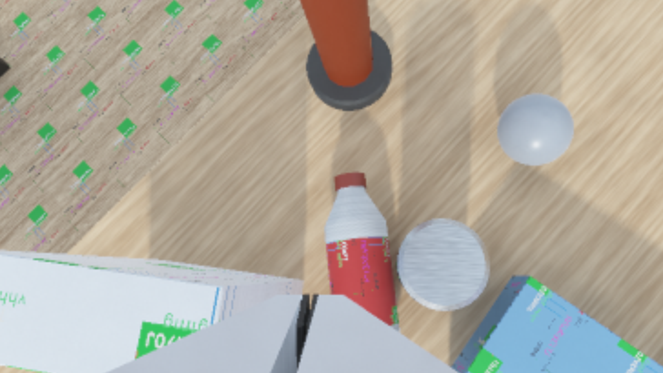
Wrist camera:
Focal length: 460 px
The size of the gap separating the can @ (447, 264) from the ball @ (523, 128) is 0.093 metres.
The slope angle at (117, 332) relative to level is 0°.
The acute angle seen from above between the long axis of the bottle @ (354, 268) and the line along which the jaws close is 83°.
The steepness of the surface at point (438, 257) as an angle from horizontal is 0°.
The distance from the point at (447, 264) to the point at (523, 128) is 0.155 metres.
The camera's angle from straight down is 13°.
